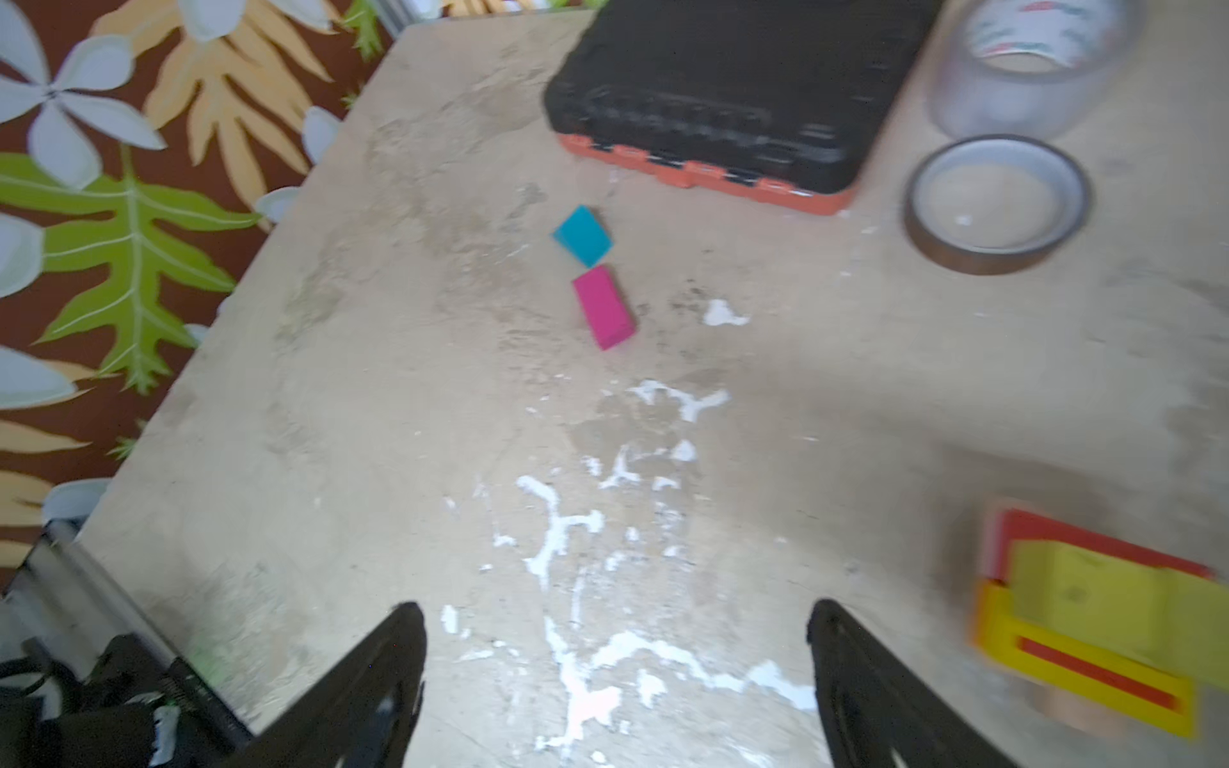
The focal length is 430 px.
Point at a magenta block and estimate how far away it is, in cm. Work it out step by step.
Pixel: (612, 324)
Endpoints: (585, 273), (620, 342)
Apparent size = √((620 − 585)² + (342 − 273)²) = 77 px
True size ≈ 6.1 cm
Distance = focal length × true size ÷ apparent size = 430 × 6.1 ÷ 77 = 34.1 cm
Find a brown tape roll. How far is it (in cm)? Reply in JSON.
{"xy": [988, 150], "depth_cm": 28.3}
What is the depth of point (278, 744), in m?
0.061
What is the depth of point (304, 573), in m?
0.344
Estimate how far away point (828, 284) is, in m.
0.296
